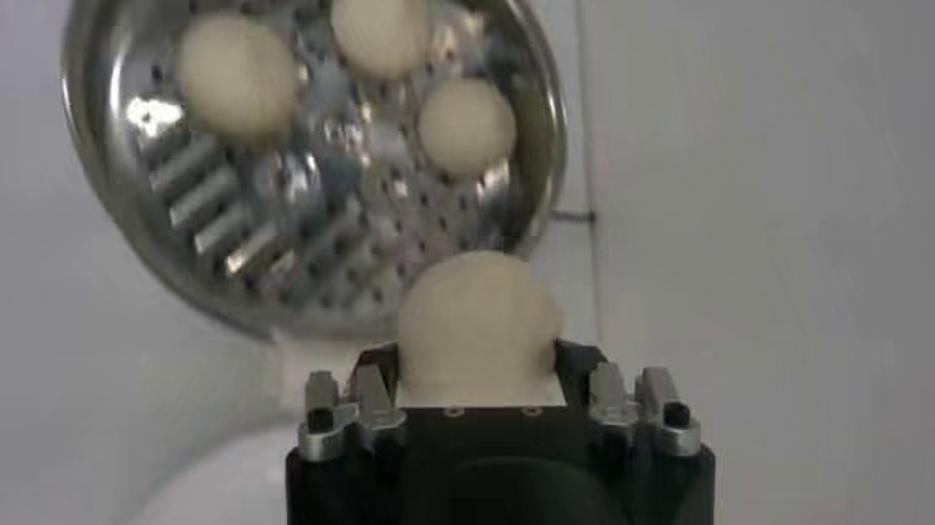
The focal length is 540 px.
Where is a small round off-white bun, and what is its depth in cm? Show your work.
Pixel: (379, 5)
Edge pixels: (332, 21), (430, 21)
Size in pixels = 430 − 332 = 98 px
True size ≈ 7.1 cm
Depth = focal length × true size ÷ size in pixels = 540 × 7.1 ÷ 98 = 39.1 cm
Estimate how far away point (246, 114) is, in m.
0.331
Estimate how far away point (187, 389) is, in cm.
44.8
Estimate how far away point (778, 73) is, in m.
0.444
